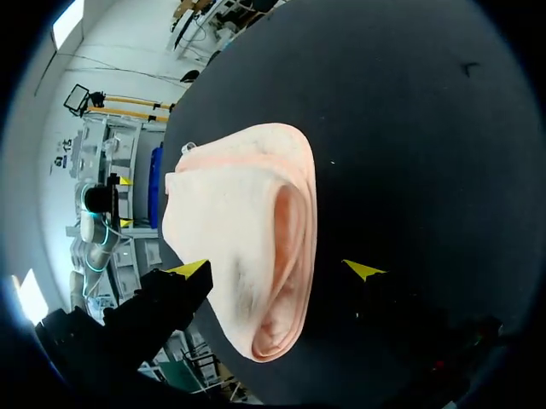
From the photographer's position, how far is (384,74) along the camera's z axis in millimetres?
83

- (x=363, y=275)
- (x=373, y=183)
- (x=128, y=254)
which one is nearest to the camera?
(x=363, y=275)

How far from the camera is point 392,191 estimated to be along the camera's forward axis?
8.8 centimetres

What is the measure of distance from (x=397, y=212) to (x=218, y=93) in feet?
0.998

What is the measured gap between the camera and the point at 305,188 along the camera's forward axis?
124mm

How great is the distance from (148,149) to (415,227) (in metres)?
2.402

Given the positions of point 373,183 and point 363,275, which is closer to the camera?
point 363,275

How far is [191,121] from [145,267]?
2305 millimetres

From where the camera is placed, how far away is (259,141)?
163mm

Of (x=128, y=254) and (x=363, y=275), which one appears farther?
(x=128, y=254)

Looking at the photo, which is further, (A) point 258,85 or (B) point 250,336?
(A) point 258,85

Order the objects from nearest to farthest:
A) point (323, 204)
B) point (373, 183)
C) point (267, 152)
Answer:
point (373, 183), point (323, 204), point (267, 152)

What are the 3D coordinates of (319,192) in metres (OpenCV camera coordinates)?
(0.030, -0.007, 0.126)

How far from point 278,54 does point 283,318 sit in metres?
0.266

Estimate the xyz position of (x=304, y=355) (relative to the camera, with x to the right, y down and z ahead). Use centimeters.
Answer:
(2.7, 15.0, 12.6)

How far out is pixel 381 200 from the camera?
9.4 cm

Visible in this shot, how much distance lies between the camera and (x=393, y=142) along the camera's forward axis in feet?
0.283

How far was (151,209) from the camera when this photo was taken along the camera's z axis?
162.5cm

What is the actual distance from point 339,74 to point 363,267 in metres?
0.137

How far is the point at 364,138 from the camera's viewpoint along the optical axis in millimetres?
100

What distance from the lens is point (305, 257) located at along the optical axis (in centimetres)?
12.1

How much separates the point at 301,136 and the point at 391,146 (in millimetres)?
66

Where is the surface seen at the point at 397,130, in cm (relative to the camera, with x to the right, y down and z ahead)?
(7.2, -4.3, 8.4)
